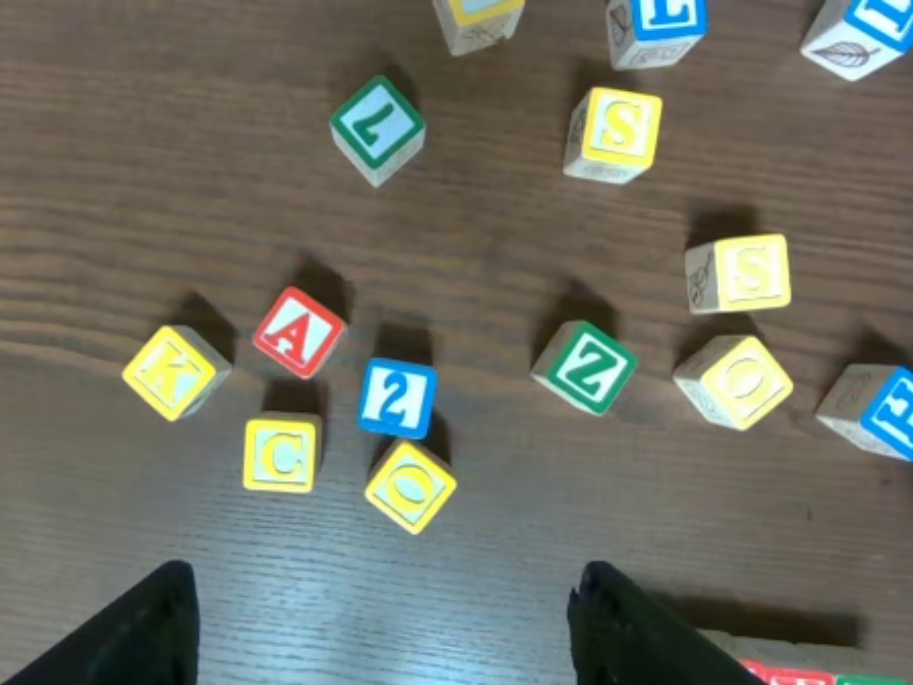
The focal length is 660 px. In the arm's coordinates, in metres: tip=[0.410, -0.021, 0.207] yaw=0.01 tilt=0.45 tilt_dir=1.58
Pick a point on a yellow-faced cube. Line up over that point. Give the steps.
Yellow-faced cube: at (411, 480)
Going straight down, the gripper lands at: (377, 435)
Error right in the picture ≈ 0.015 m
Error up in the picture ≈ -0.016 m
Picture right, in the arm's axes = (cos(yaw), sin(yaw)) = (cos(0.01), sin(0.01)) = (1.000, 0.010)
Picture up, in the arm's axes = (-sin(yaw), cos(yaw)) = (-0.010, 1.000)
Move = error right × picture right + error up × picture up = 0.015 × (1.000, 0.010) + (-0.016) × (-0.010, 1.000) = (0.015, -0.016) m
Target = tip + move = (0.410, -0.021) + (0.015, -0.016) = (0.425, -0.037) m
Length of the move = √(0.015² + (-0.016)²) = 0.022 m
Already lined up (within 0.02 m)? 0.022 ≥ 0.02, so no
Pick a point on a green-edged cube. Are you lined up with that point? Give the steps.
Green-edged cube: at (584, 368)
Going straight down, the gripper lands at: (377, 435)
Error right in the picture ≈ 0.086 m
Error up in the picture ≈ 0.032 m
Picture right, in the arm's axes = (cos(yaw), sin(yaw)) = (cos(0.01), sin(0.01)) = (1.000, 0.010)
Picture up, in the arm's axes = (-sin(yaw), cos(yaw)) = (-0.010, 1.000)
Move = error right × picture right + error up × picture up = 0.086 × (1.000, 0.010) + 0.032 × (-0.010, 1.000) = (0.086, 0.033) m
Target = tip + move = (0.410, -0.021) + (0.086, 0.033) = (0.496, 0.012) m
Length of the move = √(0.086² + 0.033²) = 0.092 m
Lined up (within 0.02 m)? 0.092 ≥ 0.02, so no
